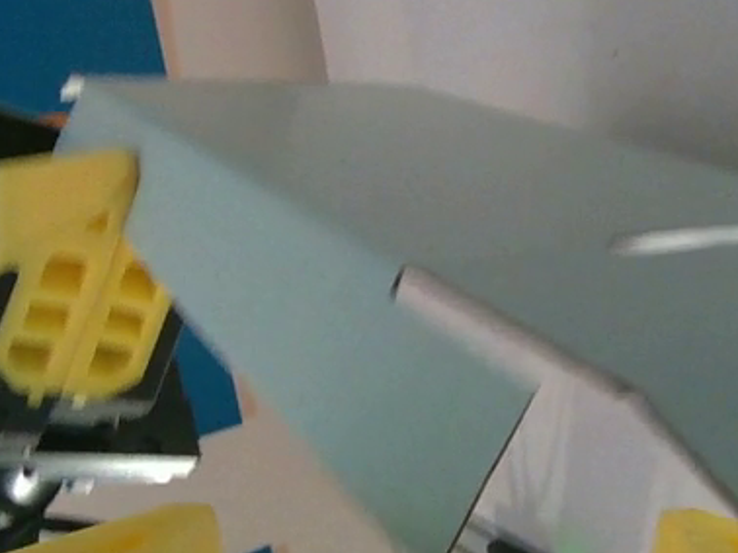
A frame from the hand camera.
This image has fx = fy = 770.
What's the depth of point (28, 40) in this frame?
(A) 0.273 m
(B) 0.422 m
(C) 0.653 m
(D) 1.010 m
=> (C) 0.653 m
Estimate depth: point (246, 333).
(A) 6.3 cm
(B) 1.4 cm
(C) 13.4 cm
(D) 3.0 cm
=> (C) 13.4 cm
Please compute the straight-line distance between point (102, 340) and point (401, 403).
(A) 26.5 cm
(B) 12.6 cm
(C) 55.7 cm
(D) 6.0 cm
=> (B) 12.6 cm
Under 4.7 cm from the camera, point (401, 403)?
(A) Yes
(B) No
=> (B) No
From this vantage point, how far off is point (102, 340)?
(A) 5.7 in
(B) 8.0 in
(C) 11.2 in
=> (B) 8.0 in
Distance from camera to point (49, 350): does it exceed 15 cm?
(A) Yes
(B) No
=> (A) Yes
